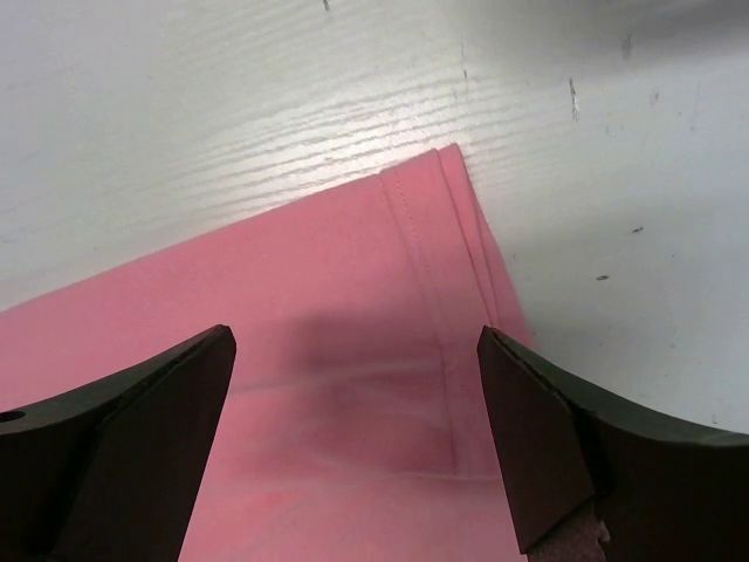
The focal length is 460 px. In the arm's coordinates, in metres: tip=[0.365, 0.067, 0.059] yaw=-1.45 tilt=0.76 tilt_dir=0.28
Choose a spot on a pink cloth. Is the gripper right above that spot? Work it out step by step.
Pink cloth: at (357, 292)
Where the gripper would land: (376, 313)
Gap right in the image: about -0.008 m
Gap up in the image: about 0.009 m
Image right, in the arm's axes = (cos(yaw), sin(yaw)) = (cos(-1.45), sin(-1.45)) = (0.121, -0.993)
Image up, in the arm's axes = (-sin(yaw), cos(yaw)) = (0.993, 0.121)
Move = gap right * image right + gap up * image up = -0.008 * (0.121, -0.993) + 0.009 * (0.993, 0.121) = (0.008, 0.009) m
New position = tip + move = (0.365, 0.067) + (0.008, 0.009) = (0.373, 0.076) m
Length of the move = sqrt(0.008^2 + 0.009^2) = 0.012 m
Lined up (within 0.02 m)? 0.012 < 0.02, so yes
